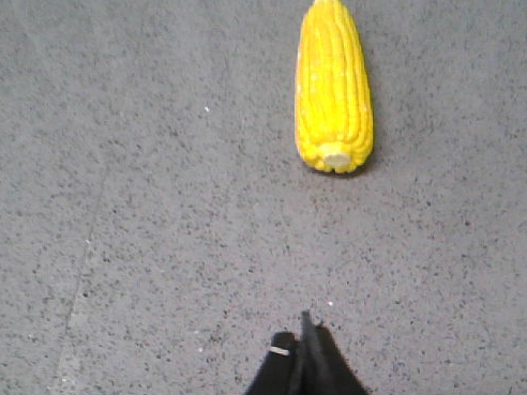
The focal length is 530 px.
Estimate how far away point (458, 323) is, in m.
0.29
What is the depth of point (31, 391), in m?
0.28
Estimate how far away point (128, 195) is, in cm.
35.2
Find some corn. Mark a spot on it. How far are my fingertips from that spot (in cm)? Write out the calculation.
Where the fingertips would meet: pixel (307, 370), depth ≈ 11.7 cm
Corn: pixel (334, 121), depth ≈ 32.7 cm
Ahead = object depth − fingertip depth = 32.7 − 11.7 = 21.0 cm
Right of the fingertips ≈ 2.2 cm
Down from the fingertips ≈ -9.7 cm
Straight-line distance = √(ahead² + right² + down²) = √(21.0² + 2.2² + (-9.7)²) = 23.2 cm
